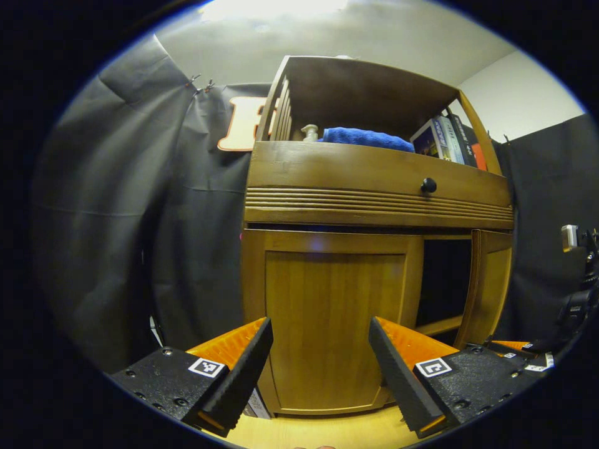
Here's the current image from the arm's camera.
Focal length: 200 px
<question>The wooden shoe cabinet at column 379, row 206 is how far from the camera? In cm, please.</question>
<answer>25.9 cm</answer>
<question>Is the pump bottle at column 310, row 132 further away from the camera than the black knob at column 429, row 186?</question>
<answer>yes</answer>
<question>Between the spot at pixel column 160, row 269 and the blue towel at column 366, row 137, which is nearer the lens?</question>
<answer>the blue towel at column 366, row 137</answer>
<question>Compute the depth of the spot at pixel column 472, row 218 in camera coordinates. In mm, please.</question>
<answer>248 mm</answer>
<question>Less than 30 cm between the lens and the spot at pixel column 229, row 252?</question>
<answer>no</answer>
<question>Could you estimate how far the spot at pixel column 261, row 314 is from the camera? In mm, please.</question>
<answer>247 mm</answer>
